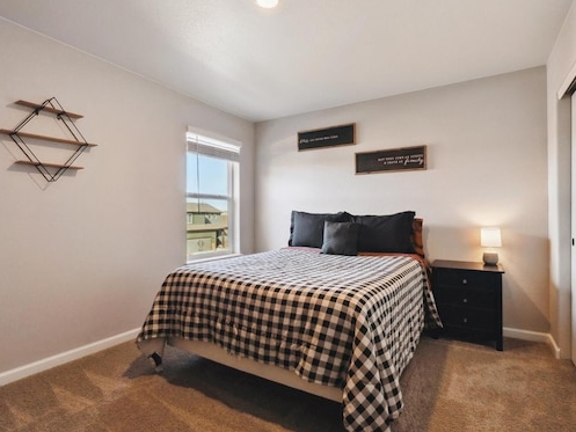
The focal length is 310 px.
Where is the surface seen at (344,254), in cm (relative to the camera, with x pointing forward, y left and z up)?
(289, -53, -36)

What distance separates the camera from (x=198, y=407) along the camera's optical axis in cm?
170

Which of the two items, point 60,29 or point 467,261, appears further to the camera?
point 467,261

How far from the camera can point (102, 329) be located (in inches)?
98.7

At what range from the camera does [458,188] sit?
3.05 metres

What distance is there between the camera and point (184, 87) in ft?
10.2

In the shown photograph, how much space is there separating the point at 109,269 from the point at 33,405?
1.09 meters

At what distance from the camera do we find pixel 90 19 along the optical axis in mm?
2043

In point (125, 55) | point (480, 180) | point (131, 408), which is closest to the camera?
point (131, 408)

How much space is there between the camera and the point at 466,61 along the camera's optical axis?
267 centimetres

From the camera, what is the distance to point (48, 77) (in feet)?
7.32

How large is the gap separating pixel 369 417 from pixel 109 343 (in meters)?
2.25

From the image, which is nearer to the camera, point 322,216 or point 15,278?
point 15,278

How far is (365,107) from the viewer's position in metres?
3.52

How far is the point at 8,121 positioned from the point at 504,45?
141 inches

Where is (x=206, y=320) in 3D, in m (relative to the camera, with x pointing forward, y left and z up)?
(1.88, 0.50, -0.65)

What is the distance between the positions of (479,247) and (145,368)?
303 cm

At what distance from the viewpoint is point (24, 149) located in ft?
6.90

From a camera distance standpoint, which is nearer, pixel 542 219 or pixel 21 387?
pixel 21 387

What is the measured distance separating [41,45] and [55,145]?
2.27ft

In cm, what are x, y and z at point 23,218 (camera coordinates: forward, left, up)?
(209, 182, -2)

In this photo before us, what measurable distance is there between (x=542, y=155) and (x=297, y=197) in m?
2.43

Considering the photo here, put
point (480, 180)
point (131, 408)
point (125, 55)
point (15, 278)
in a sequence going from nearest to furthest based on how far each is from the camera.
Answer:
point (131, 408)
point (15, 278)
point (125, 55)
point (480, 180)
